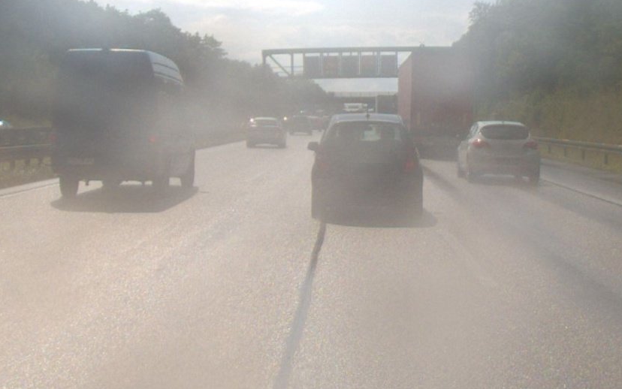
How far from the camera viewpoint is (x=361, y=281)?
37.6ft

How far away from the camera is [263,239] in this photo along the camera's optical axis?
609 inches

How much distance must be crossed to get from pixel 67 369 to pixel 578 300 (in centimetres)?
473

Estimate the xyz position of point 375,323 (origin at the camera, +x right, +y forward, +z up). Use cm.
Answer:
(49, 925, -92)

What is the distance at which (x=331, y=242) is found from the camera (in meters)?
14.9

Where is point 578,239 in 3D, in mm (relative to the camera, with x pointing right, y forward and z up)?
(3437, 15516, -557)

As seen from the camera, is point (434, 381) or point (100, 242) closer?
point (434, 381)

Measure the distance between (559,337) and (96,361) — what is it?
10.4 ft

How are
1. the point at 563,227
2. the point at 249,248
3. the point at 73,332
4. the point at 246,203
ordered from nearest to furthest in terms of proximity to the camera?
the point at 73,332, the point at 249,248, the point at 563,227, the point at 246,203

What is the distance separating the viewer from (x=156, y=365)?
7.62 m

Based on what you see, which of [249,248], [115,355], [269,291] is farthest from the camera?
[249,248]

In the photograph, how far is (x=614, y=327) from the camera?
9.02 m

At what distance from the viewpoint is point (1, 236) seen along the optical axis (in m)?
15.7

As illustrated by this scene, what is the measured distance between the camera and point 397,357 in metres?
7.82

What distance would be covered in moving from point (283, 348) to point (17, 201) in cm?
1424

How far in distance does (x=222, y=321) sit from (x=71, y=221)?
29.3 feet

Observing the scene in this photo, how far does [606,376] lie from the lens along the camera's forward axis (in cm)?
719

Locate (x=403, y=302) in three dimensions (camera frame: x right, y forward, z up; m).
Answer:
(0.76, 10.08, -0.85)

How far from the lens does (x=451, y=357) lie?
791 cm

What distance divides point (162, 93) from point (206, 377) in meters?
15.6

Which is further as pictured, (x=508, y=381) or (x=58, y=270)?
(x=58, y=270)

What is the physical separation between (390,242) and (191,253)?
2.67 m

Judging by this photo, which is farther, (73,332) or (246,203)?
(246,203)
